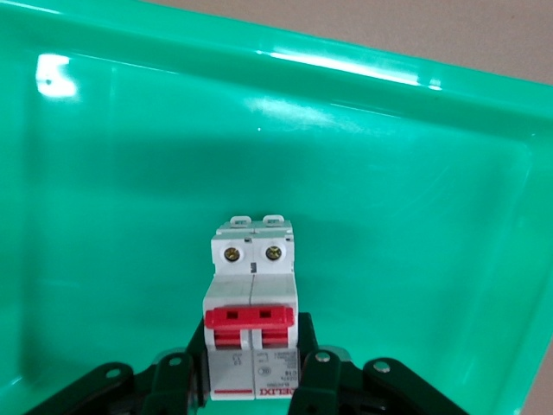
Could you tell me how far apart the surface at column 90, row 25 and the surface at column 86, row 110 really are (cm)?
The distance of the surface at column 90, row 25 from the surface at column 86, row 110 is about 4.6 centimeters.
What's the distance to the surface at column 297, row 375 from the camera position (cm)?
From where the picture was taken, the surface at column 297, row 375 is about 13.0 centimeters away.
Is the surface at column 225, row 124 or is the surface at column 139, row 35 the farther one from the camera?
Comparing the surface at column 225, row 124 with the surface at column 139, row 35, the object at greater depth is the surface at column 225, row 124.
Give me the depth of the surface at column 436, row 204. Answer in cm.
The camera is separated from the surface at column 436, row 204 by 19.2 centimeters.
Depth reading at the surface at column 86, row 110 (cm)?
The distance between the lens and the surface at column 86, row 110 is 18.1 centimeters.
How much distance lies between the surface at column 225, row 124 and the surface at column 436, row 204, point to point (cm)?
As the crow flies, the surface at column 225, row 124 to the surface at column 436, row 204 is 12.8 centimeters.
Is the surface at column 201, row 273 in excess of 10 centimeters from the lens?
yep
